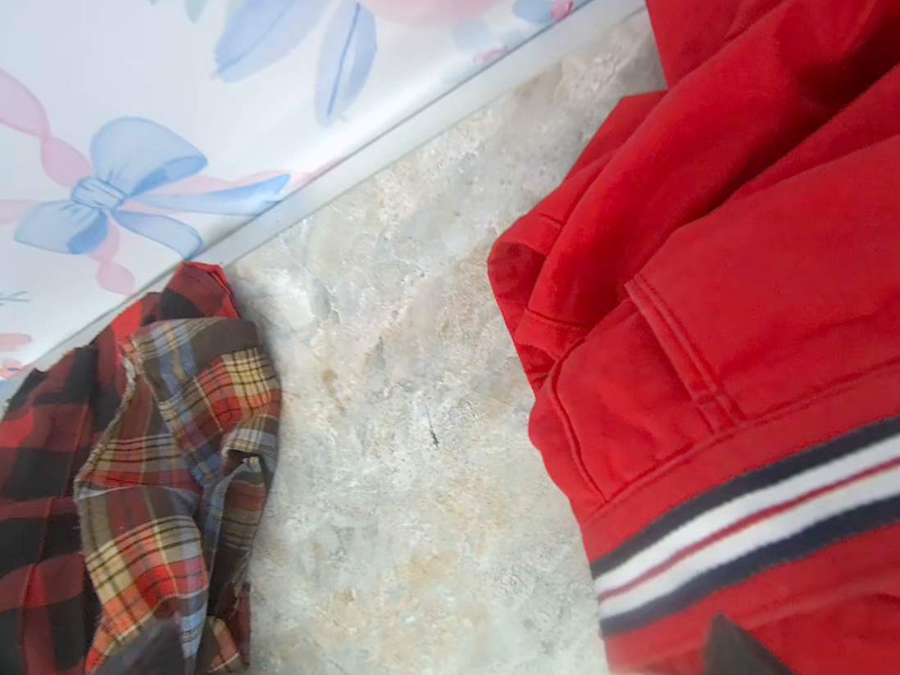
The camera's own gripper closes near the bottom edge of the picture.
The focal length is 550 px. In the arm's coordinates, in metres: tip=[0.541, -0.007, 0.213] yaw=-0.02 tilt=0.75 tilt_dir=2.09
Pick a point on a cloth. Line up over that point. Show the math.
Cloth: at (99, 536)
Going straight down, the gripper lands at: (612, 506)
Error right in the image ≈ -0.243 m
Error up in the image ≈ -0.015 m
Image right, in the arm's axes = (cos(yaw), sin(yaw)) = (cos(-0.02), sin(-0.02)) = (1.000, -0.020)
Image up, in the arm's axes = (-sin(yaw), cos(yaw)) = (0.020, 1.000)
Move = error right * image right + error up * image up = -0.243 * (1.000, -0.020) + (-0.015) * (0.020, 1.000) = (-0.243, -0.010) m
New position = tip + move = (0.541, -0.007) + (-0.243, -0.010) = (0.298, -0.017) m
Length of the move = sqrt((-0.243)^2 + (-0.010)^2) = 0.243 m
Lined up already (within 0.02 m)? 0.243 >= 0.02, so no
